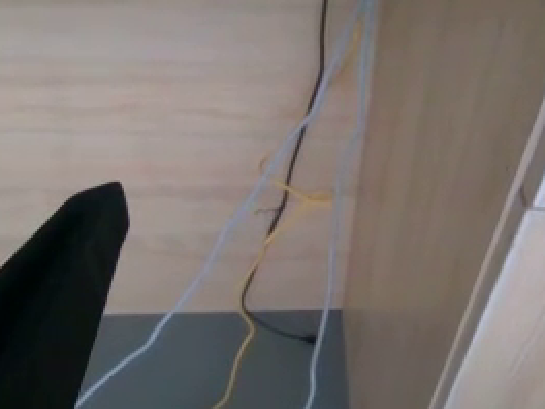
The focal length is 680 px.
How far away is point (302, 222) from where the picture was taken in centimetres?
104.1

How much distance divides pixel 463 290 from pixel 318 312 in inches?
29.62

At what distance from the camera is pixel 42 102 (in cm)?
90.4

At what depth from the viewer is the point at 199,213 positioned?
1.038m

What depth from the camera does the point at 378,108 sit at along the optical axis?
0.788 metres

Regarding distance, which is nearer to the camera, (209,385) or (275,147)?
(275,147)

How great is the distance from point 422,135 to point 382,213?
0.648 feet

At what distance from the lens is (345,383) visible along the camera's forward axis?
3.625 feet

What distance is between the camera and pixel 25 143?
0.952 m

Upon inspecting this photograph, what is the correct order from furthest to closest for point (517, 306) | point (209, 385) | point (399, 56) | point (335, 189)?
point (209, 385)
point (335, 189)
point (399, 56)
point (517, 306)

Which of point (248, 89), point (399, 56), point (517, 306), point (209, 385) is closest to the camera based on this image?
point (517, 306)

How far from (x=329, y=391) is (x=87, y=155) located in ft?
1.736

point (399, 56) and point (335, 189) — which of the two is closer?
point (399, 56)

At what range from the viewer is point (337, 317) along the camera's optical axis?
3.866 feet

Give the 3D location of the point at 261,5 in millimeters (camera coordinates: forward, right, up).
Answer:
(788, -10, 225)

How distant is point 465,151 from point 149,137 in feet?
1.870

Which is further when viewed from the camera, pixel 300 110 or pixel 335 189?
pixel 335 189

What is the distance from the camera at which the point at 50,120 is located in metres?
0.925

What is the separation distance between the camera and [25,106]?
0.907 m

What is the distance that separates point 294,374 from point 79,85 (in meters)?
0.566

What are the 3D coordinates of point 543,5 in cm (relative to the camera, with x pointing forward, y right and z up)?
(32.5, 13.4, 9.8)

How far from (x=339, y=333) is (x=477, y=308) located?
0.746 metres

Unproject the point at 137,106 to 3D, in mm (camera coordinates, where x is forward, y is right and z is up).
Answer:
(903, -170, 123)
